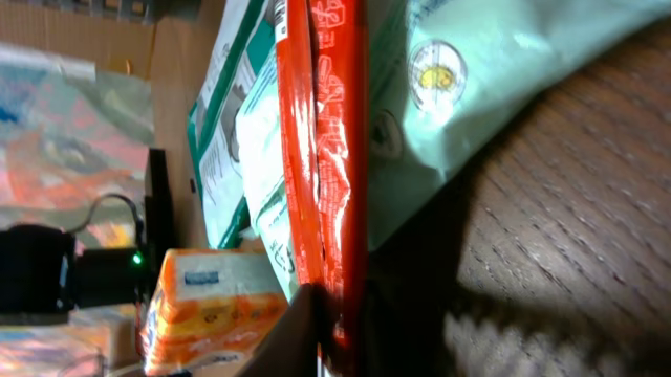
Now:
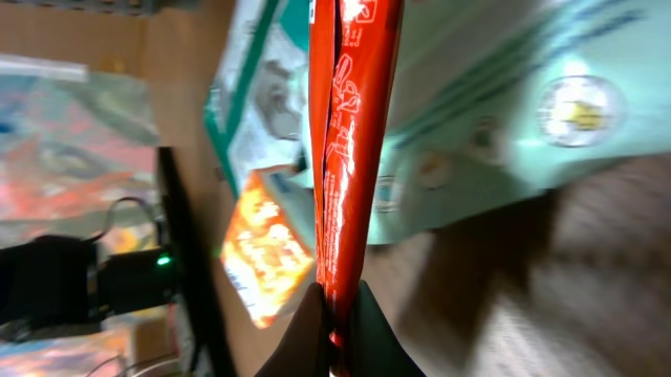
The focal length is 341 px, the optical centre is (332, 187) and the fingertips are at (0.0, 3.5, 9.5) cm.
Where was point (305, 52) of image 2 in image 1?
[262, 78]
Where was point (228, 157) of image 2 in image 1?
[199, 170]
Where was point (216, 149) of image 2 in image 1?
[192, 160]
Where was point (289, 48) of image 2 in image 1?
[251, 75]
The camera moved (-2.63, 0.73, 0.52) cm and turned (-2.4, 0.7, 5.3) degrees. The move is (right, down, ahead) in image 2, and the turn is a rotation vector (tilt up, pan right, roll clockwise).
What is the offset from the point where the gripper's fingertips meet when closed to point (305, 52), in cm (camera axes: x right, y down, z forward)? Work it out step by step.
In image 1: (262, 78)
Lens distortion: small
Corrected for the turn = (262, 78) rotated by (2.4, -0.7, -5.3) degrees = (246, 69)
Parallax in x = 246 - 305 = -59 px
Pixels from centre = 246 - 332 = -86 px
Depth = (focal length * move right - pixels from centre * move ahead) / parallax = (341 * (-2.63) - (-86) * 0.52) / (-59) = (-896.83 - (-44.72)) / (-59) = -852.11 / (-59) = 14.4 cm
Right of the camera = (x - centre x) * depth / focal length = (305 - 332) * 14.4 / 341 = -1.1 cm
Down from the camera = (y - centre y) * depth / focal length = (52 - 187) * 14.4 / 341 = -5.7 cm
From the fingertips = (right, down, depth) - fingertips = (-1.1, -5.7, 14.4) - (0.0, 3.5, 9.5) = (-1.1, -9.2, 4.9) cm
Would closing now pinch that exact spot? no
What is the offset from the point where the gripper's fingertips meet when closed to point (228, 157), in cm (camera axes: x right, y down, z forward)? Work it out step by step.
In image 1: (199, 170)
Lens distortion: small
Corrected for the turn = (199, 170) rotated by (2.4, -0.7, -5.3) degrees = (192, 168)
Parallax in x = 192 - 228 = -36 px
Pixels from centre = 192 - 332 = -140 px
Depth = (focal length * move right - pixels from centre * move ahead) / parallax = (341 * (-2.63) - (-140) * 0.52) / (-36) = (-896.83 - (-72.8)) / (-36) = -824.03 / (-36) = 22.9 cm
Right of the camera = (x - centre x) * depth / focal length = (228 - 332) * 22.9 / 341 = -7.0 cm
Down from the camera = (y - centre y) * depth / focal length = (157 - 187) * 22.9 / 341 = -2.0 cm
From the fingertips = (right, down, depth) - fingertips = (-7.0, -2.0, 22.9) - (0.0, 3.5, 9.5) = (-7.0, -5.5, 13.4) cm
Would closing now pinch that exact spot? no
